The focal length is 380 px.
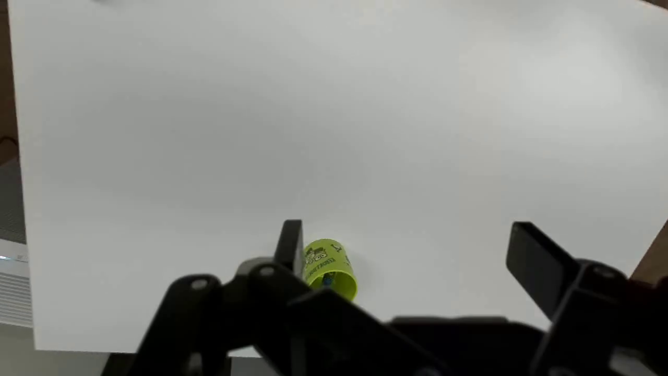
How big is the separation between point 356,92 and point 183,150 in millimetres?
276

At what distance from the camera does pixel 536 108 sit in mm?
653

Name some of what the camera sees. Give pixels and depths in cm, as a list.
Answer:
- cup [331,256]: 63.8 cm

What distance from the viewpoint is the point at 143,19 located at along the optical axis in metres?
0.498

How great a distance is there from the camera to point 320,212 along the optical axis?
666mm

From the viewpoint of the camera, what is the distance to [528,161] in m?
0.697

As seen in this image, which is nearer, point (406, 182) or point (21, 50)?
point (21, 50)

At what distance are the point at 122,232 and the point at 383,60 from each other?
0.493 metres

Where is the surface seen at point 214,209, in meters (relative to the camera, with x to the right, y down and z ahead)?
(-0.198, 0.032, 0.629)

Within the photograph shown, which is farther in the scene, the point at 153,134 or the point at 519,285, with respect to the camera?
the point at 519,285

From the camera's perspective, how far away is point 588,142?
701mm

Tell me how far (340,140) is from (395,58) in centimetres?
14.9

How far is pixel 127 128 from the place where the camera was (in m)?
0.551

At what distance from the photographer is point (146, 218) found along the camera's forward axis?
0.615 m

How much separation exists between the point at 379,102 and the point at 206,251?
0.384m

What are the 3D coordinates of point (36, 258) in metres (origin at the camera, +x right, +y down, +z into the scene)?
(-0.479, 0.110, 0.614)

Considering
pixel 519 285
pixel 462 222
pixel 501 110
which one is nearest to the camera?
pixel 501 110

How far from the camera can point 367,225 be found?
27.34 inches
